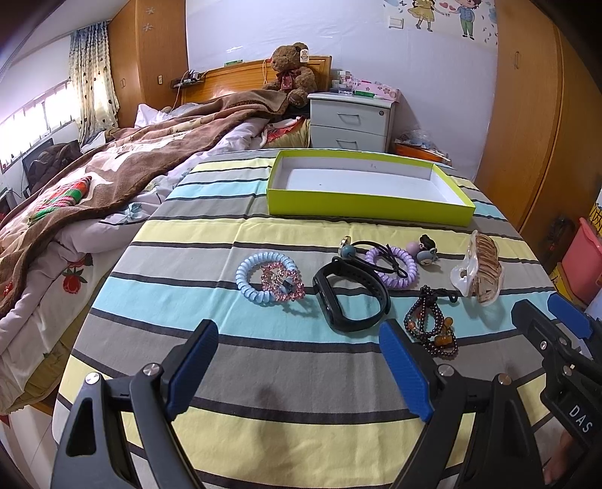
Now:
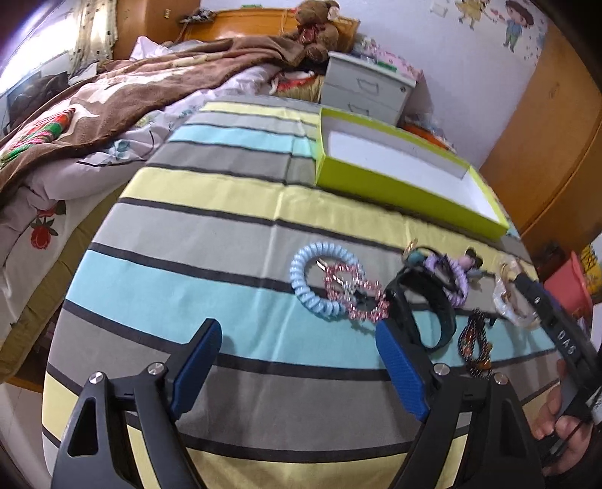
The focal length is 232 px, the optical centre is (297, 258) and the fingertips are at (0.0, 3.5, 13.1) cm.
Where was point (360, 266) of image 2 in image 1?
[293, 266]
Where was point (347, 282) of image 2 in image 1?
[276, 277]
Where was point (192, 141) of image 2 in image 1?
[182, 197]
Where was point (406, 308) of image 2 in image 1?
[328, 291]
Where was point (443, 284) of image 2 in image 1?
[381, 269]
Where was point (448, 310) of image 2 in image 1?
[380, 289]
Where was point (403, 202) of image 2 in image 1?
[351, 211]
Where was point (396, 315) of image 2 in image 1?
[320, 297]
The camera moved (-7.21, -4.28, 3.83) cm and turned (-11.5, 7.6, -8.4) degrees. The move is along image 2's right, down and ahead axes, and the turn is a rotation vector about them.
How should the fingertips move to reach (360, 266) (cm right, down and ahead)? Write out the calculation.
Same point in image 1: (293, 266)
Lens distortion: small
Without the rotation = (293, 266) rotated by (11.5, -7.6, 8.4) degrees = (264, 216)
Shift in x = 264 - 360 = -96 px
Pixels from centre = 264 - 297 = -33 px
Depth = (focal length * move right - pixels from centre * move ahead) / shift = (232 * (-7.21) - (-33) * 3.83) / (-96) = (-1672.72 - (-126.39)) / (-96) = -1546.33 / (-96) = 16.1 cm
Right of the camera = (x - centre x) * depth / focal length = (360 - 297) * 16.1 / 232 = 4.4 cm
Down from the camera = (y - centre y) * depth / focal length = (266 - 258) * 16.1 / 232 = 0.6 cm
From the fingertips = (right, down, depth) - fingertips = (4.4, 0.6, 16.1) - (0.0, 3.5, 13.1) = (4.4, -2.9, 3.0) cm
Would closing now pinch that exact spot? no
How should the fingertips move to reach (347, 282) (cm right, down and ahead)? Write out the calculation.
Same point in image 1: (276, 277)
Lens distortion: small
Without the rotation = (276, 277) rotated by (11.5, -7.6, 8.4) degrees = (245, 225)
Shift in x = 245 - 347 = -102 px
Pixels from centre = 245 - 297 = -52 px
Depth = (focal length * move right - pixels from centre * move ahead) / shift = (232 * (-7.21) - (-52) * 3.83) / (-102) = (-1672.72 - (-199.16)) / (-102) = -1473.56 / (-102) = 14.4 cm
Right of the camera = (x - centre x) * depth / focal length = (347 - 297) * 14.4 / 232 = 3.1 cm
Down from the camera = (y - centre y) * depth / focal length = (282 - 258) * 14.4 / 232 = 1.5 cm
From the fingertips = (right, down, depth) - fingertips = (3.1, 1.5, 14.4) - (0.0, 3.5, 13.1) = (3.1, -2.0, 1.3) cm
Would closing now pinch that exact spot? no
